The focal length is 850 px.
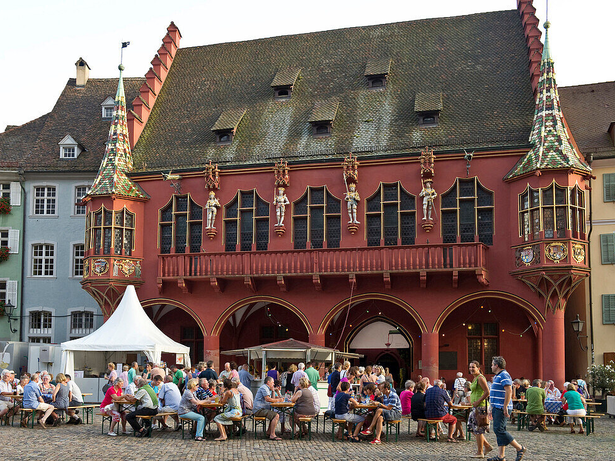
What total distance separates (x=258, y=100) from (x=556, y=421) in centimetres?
1824

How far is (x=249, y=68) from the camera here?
36.8m

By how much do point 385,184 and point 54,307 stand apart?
15.3 metres

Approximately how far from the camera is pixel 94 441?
1710 cm

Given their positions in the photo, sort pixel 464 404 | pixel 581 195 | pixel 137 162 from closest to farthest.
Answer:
pixel 464 404 → pixel 581 195 → pixel 137 162

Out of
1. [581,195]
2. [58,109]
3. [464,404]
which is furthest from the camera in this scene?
[58,109]

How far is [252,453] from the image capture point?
610 inches

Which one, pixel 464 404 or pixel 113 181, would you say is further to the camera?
pixel 113 181

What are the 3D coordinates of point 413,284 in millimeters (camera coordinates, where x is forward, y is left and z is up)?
(29117, -3613, -1866)

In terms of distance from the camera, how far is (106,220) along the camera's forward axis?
103ft

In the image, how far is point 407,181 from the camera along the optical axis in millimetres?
29882

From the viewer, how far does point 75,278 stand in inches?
1413

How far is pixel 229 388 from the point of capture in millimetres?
17578

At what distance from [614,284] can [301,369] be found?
1483 cm

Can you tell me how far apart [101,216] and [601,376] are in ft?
60.1

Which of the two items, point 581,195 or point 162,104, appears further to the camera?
point 162,104

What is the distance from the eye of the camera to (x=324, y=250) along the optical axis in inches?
1159

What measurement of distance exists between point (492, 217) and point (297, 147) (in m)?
7.62

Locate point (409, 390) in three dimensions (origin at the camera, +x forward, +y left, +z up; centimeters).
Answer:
(1907, -228, -358)

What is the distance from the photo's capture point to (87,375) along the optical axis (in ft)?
95.6

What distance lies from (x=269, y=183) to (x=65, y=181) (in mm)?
10532

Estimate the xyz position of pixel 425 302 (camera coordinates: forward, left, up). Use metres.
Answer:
(28.95, -4.02, -2.46)

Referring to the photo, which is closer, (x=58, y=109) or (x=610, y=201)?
(x=610, y=201)
